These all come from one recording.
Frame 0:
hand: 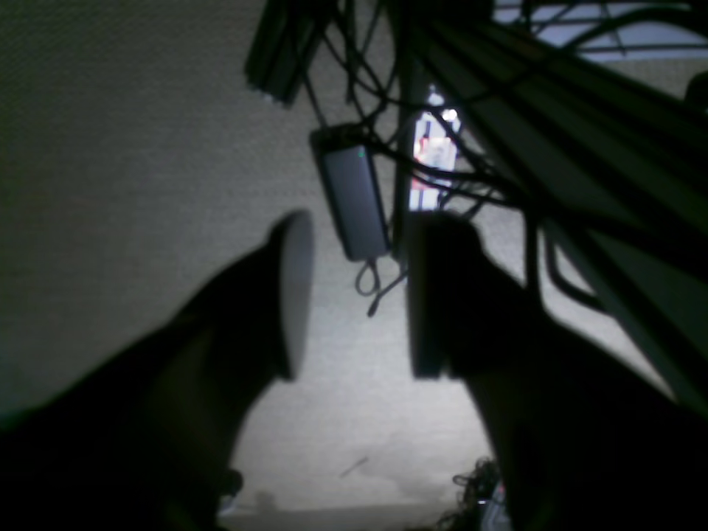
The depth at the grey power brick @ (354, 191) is 577 mm.
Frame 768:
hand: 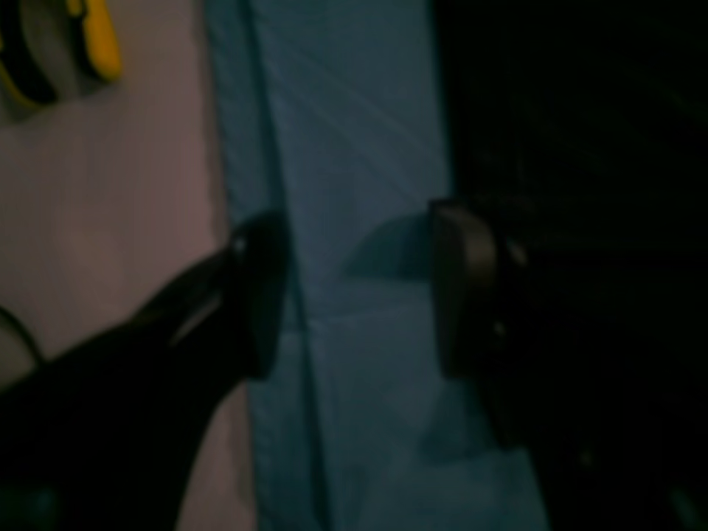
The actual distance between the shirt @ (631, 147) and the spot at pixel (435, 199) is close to 102 mm.
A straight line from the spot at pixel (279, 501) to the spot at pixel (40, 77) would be 236 mm long.
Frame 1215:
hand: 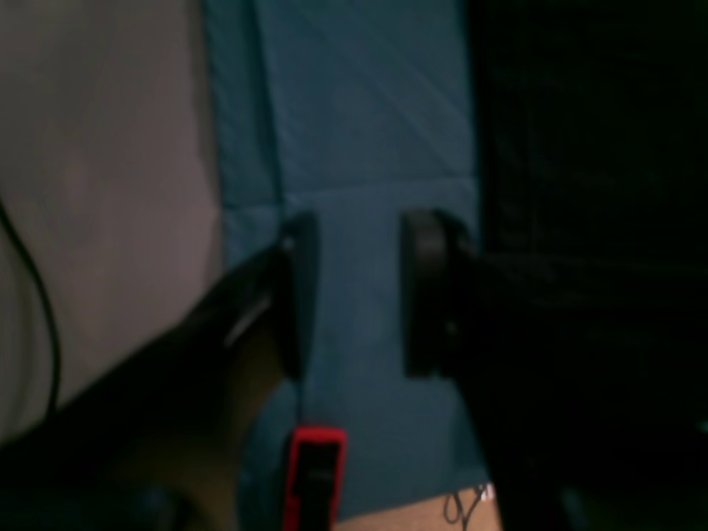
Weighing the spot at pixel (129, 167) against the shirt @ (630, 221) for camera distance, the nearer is the spot at pixel (129, 167).
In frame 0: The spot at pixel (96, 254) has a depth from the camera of 736 mm.
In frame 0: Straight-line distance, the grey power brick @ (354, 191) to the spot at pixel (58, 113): 446 mm.
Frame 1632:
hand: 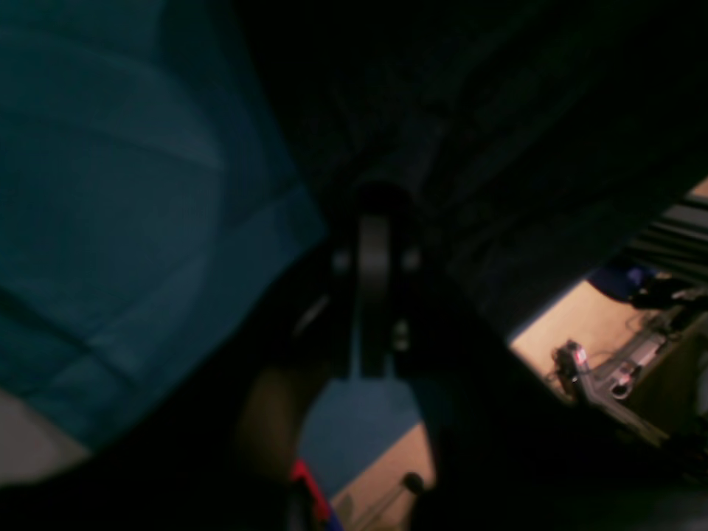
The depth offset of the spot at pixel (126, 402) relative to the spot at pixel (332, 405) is -48 mm.
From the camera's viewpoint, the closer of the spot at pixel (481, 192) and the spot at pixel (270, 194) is the spot at pixel (270, 194).
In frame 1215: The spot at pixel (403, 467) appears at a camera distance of 222 mm.
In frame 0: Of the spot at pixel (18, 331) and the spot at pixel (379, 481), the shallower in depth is the spot at pixel (18, 331).
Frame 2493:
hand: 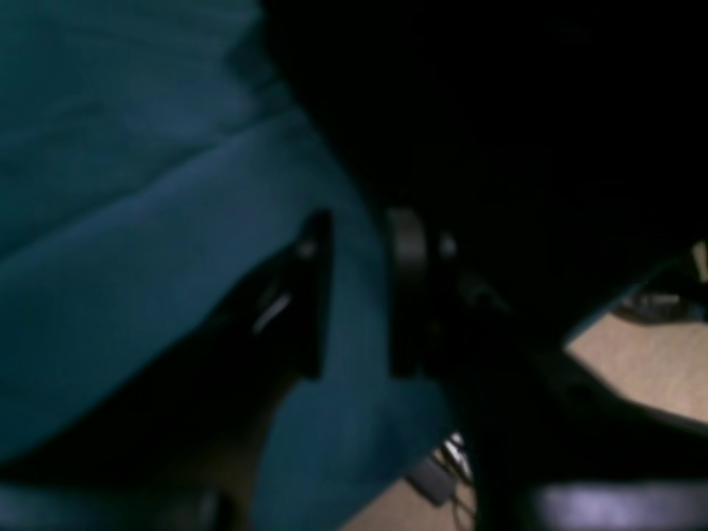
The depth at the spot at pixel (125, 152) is 183 mm.
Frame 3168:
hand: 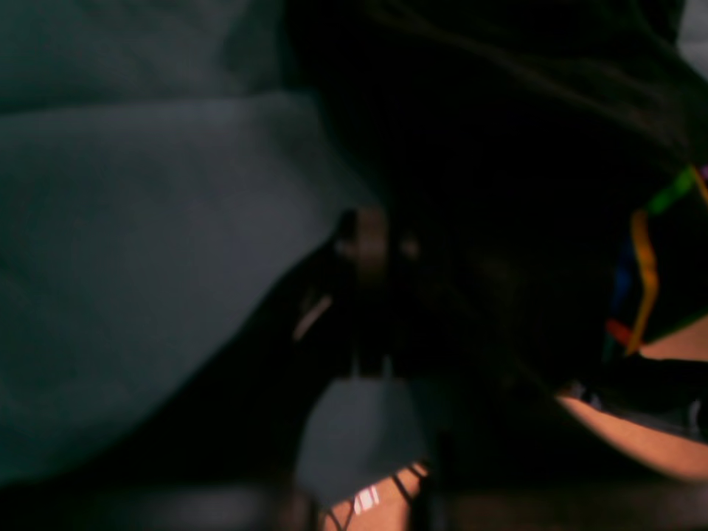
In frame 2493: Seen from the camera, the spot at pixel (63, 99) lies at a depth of 184 mm.
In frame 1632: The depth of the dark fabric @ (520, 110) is 194 mm.
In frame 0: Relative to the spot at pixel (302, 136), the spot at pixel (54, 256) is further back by 117 mm.
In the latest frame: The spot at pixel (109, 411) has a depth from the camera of 147 mm.
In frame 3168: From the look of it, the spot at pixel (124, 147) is 152 mm from the camera.
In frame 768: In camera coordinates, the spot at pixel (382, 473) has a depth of 202 mm.
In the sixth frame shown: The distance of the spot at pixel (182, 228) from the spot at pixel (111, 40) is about 74 mm.
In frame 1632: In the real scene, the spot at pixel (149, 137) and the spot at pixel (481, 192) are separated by 150 mm, point to point.
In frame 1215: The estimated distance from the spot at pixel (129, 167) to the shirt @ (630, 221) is 285 mm.
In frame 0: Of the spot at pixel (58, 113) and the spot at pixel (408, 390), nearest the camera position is the spot at pixel (58, 113).
